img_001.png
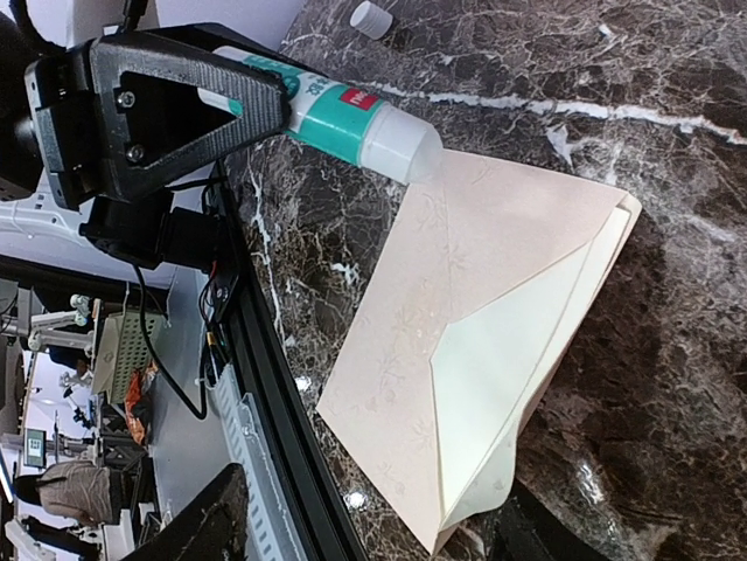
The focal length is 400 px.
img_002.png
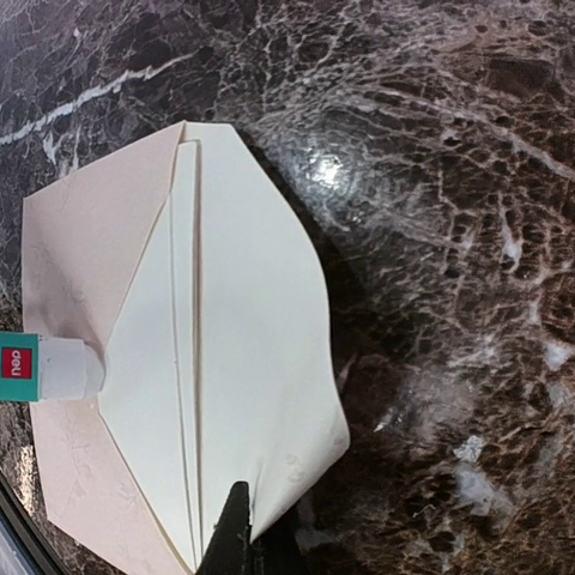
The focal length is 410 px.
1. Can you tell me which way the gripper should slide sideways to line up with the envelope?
Left
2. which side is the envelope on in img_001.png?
Right
